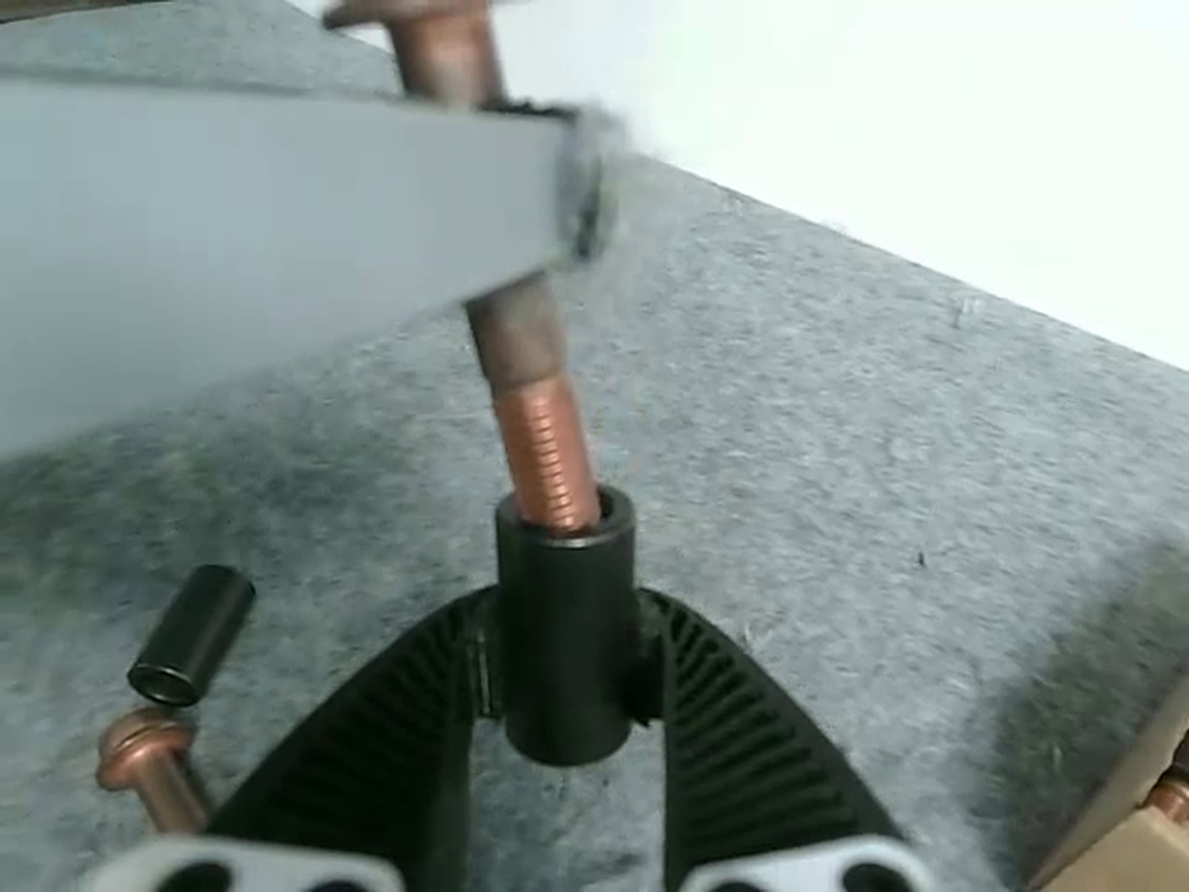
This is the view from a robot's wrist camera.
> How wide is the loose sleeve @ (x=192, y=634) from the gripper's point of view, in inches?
0.7 inches
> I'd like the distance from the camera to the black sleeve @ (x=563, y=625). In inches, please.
4.3 inches
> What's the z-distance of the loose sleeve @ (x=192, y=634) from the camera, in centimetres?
20.9 centimetres
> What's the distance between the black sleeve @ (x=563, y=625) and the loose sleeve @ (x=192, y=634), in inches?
5.6 inches
